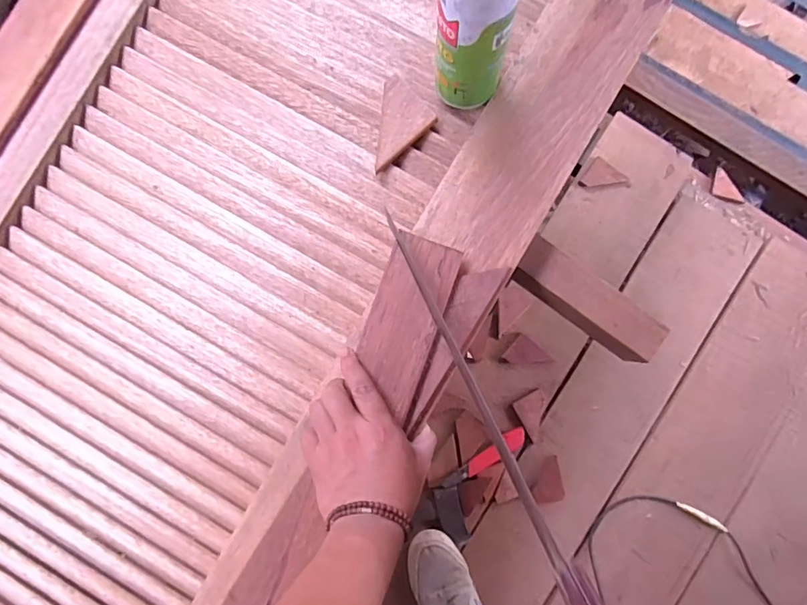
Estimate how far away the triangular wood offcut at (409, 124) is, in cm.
50.6
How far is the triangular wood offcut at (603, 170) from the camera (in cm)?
97.2
